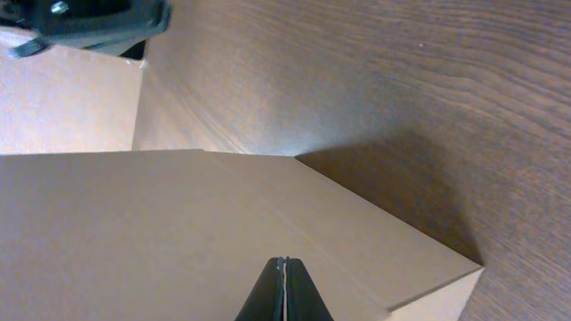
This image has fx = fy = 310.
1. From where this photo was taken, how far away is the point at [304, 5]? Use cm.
31.6 cm
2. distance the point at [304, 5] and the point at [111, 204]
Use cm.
26.7 cm
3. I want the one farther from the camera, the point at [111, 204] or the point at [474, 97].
the point at [474, 97]
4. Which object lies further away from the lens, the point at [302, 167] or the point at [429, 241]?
the point at [302, 167]
